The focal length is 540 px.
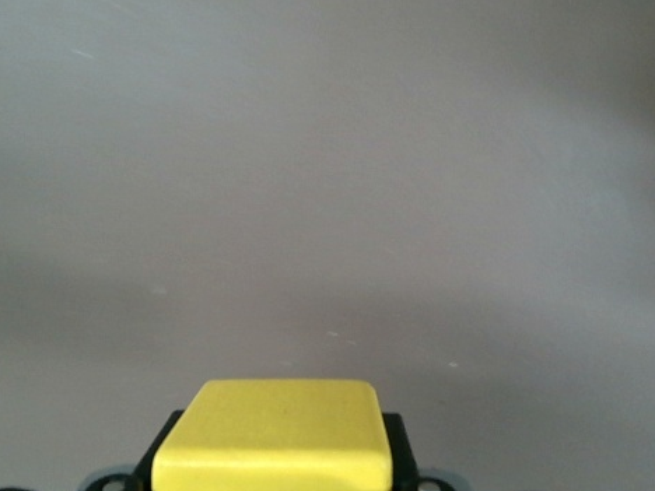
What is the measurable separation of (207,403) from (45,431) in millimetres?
263

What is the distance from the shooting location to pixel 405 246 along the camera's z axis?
0.335m

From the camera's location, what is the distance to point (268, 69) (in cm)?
31.7

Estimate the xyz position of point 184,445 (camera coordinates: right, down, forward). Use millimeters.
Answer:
(-30, 42, 114)

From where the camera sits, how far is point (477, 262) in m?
0.339

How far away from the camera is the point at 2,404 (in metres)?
0.338

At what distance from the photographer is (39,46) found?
31.0 centimetres

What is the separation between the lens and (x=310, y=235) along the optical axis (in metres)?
0.332

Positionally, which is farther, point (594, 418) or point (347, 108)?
point (594, 418)

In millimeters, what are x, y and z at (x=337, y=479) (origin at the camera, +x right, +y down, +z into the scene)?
(2, 47, 108)

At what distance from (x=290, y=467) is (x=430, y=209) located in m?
0.245

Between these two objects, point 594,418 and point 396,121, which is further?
point 594,418

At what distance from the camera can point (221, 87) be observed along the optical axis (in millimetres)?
318

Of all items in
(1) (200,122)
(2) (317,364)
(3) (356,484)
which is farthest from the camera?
(2) (317,364)

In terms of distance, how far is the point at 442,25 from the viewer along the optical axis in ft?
1.045

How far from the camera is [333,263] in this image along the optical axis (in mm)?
335

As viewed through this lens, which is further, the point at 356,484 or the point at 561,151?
the point at 561,151

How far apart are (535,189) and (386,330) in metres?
0.127

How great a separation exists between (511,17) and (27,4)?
281 mm

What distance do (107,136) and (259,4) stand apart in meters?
0.118

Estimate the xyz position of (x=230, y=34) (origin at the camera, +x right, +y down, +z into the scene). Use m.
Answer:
(-0.057, -0.123, 0.314)

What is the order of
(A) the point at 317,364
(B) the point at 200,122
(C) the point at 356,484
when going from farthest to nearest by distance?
(A) the point at 317,364 > (B) the point at 200,122 > (C) the point at 356,484

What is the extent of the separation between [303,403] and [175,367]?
223 mm
